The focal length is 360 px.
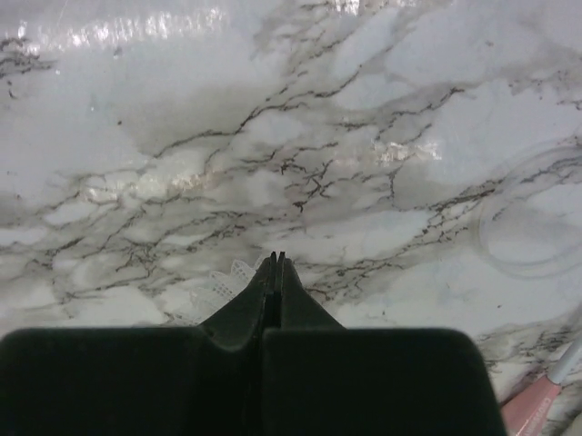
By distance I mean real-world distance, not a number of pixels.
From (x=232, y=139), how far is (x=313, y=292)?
0.087m

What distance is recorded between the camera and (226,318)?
3.34 inches

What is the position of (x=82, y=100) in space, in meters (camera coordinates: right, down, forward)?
(-0.079, -0.045, 0.131)

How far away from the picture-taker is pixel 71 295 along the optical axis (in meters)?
0.176

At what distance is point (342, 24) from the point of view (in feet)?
0.406

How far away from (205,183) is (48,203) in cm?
6.8

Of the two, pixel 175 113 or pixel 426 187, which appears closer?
pixel 175 113

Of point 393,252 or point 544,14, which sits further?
point 393,252

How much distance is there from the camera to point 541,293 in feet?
0.626

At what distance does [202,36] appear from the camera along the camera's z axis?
0.123 metres

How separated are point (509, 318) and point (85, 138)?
0.229m

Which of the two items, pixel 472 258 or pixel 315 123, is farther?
pixel 472 258

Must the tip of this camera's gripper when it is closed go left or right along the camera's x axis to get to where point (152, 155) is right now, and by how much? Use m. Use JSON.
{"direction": "left", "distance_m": 0.051}

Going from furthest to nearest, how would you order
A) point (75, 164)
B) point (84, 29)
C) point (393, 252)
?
point (393, 252), point (75, 164), point (84, 29)

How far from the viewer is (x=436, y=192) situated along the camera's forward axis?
0.158 metres

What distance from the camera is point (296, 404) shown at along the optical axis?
0.030 metres

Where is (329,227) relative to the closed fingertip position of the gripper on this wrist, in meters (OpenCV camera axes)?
(0.023, -0.016, 0.015)

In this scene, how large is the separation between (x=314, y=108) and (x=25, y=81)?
0.106 m

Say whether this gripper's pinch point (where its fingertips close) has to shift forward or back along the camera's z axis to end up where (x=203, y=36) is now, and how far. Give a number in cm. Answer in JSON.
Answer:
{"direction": "back", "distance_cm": 2.6}

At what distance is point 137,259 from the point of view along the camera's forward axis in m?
0.167

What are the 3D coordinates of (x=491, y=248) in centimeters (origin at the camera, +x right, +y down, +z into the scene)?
(9.8, 1.4, 17.4)

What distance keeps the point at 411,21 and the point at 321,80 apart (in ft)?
0.121

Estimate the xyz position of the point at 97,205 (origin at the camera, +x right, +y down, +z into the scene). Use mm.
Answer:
(-84, -6, 153)

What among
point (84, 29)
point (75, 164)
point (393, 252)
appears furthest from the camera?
point (393, 252)

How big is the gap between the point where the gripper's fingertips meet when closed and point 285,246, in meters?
0.020

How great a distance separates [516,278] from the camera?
185 mm

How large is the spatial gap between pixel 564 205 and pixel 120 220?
20.3 cm
